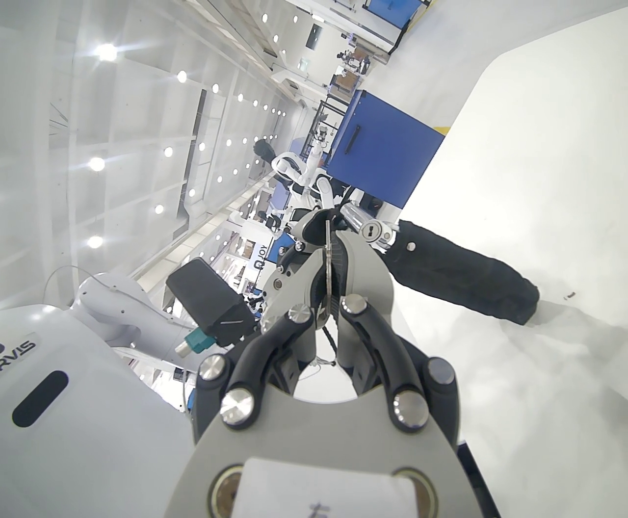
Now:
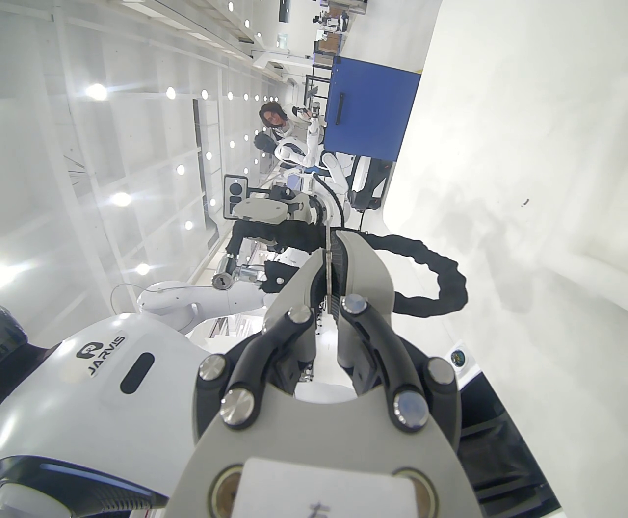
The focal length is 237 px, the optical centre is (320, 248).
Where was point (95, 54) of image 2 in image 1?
[117, 13]
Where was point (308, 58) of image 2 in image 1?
[325, 87]
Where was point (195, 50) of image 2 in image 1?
[218, 44]
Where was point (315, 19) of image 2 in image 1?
[339, 55]
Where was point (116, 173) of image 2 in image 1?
[99, 136]
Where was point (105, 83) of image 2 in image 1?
[118, 46]
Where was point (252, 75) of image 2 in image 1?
[267, 86]
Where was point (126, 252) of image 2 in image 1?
[82, 220]
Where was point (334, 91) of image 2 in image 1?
[351, 121]
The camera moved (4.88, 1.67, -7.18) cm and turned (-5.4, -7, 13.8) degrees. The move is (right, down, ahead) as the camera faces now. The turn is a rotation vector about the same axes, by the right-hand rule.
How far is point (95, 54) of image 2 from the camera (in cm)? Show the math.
In image 1: (117, 13)
Lens distortion: too large to triangulate
Estimated depth ~ 262.7 cm
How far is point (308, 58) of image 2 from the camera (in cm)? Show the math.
In image 1: (325, 87)
Lens distortion: too large to triangulate
Estimated depth ~ 576.6 cm
